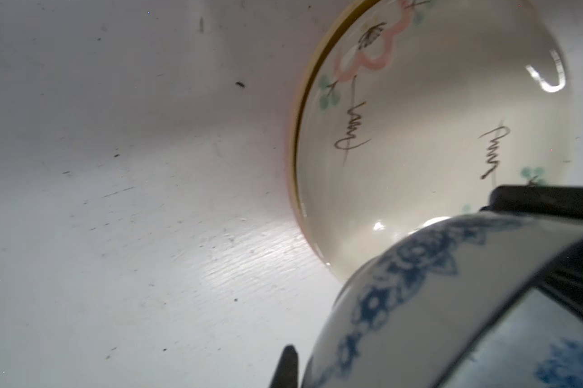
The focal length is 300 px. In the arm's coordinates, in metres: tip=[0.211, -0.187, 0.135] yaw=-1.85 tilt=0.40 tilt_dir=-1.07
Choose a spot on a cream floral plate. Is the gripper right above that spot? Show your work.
Cream floral plate: pixel (433, 118)
Where the gripper would land: (257, 228)
Gap right in the image ≈ 0.116 m
Gap up in the image ≈ 0.071 m
Image right, in the arm's axes = (cos(yaw), sin(yaw)) = (cos(-1.85), sin(-1.85)) = (-0.276, -0.961)
Image up, in the arm's axes = (-sin(yaw), cos(yaw)) = (0.961, -0.276)
Move = gap right × image right + gap up × image up = 0.116 × (-0.276, -0.961) + 0.071 × (0.961, -0.276) = (0.036, -0.131) m
New position = tip + move = (0.211, -0.187) + (0.036, -0.131) = (0.247, -0.318) m
Distance to move = √(0.036² + (-0.131)²) = 0.136 m
Lined up (within 0.02 m)? 0.136 ≥ 0.02, so no
